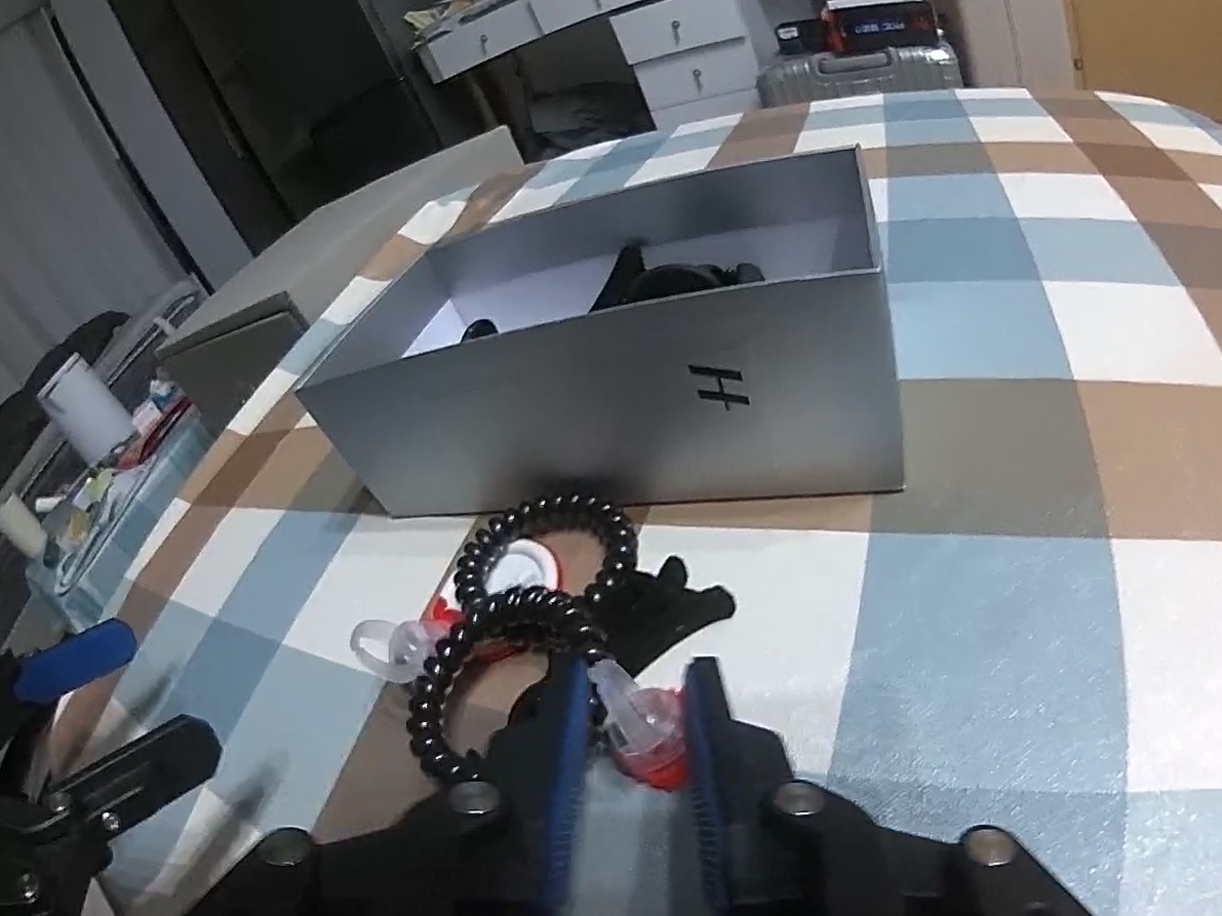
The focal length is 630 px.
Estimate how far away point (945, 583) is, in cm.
13.4
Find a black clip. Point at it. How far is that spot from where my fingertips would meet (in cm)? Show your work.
Where the fingertips would meet: at (644, 685), depth ≈ 12.9 cm
Black clip: at (672, 604), depth ≈ 14.7 cm
Forward = object depth - fingertip depth = 14.7 - 12.9 = 1.8 cm
Right of the fingertips ≈ 0.7 cm
Down from the fingertips ≈ -1.5 cm
Straight-line distance = √(forward² + right² + down²) = √(1.8² + 0.7² + (-1.5)²) = 2.4 cm
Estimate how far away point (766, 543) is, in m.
0.161
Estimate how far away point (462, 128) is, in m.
1.751
